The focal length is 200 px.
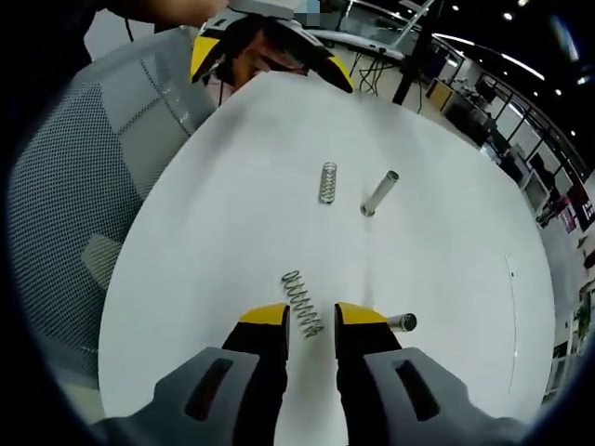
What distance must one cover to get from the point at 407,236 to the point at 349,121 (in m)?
0.228

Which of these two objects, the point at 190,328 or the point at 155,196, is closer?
the point at 190,328

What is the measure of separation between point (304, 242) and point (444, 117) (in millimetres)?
5110

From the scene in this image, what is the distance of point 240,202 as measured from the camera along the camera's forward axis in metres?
0.178

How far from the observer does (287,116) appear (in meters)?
0.281

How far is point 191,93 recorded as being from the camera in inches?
8.55

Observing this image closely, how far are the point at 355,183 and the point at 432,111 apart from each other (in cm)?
473.4

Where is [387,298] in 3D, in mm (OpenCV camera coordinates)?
(72, 71, 153)

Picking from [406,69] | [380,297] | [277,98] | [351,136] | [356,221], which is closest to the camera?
[380,297]

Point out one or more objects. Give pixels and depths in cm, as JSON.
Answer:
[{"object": "metal pin", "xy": [402, 321], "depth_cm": 9.1}, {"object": "spring", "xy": [304, 301], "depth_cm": 13.6}, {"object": "white table", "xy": [233, 214], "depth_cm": 17.0}]

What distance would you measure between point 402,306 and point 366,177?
155 mm

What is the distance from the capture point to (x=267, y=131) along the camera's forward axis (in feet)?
0.815

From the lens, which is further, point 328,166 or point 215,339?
point 328,166

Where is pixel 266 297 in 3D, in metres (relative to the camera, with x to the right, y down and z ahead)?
(-0.029, 0.059, 0.137)

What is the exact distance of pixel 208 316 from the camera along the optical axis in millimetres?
119

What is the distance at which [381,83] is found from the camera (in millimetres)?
3034

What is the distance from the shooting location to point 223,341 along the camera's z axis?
112 mm

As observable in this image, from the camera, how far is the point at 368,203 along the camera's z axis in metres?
0.191
